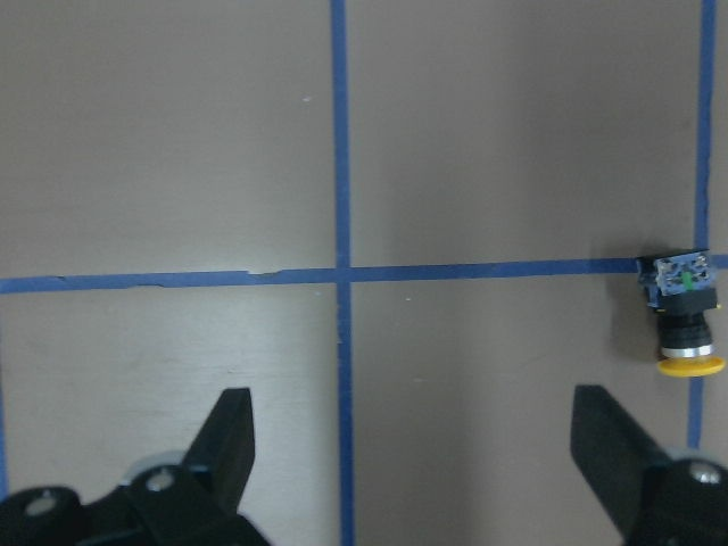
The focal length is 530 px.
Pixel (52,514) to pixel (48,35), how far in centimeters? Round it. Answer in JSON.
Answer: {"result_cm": 35}
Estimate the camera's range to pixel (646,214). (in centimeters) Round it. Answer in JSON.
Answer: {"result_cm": 35}
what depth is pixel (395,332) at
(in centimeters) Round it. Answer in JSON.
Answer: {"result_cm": 36}
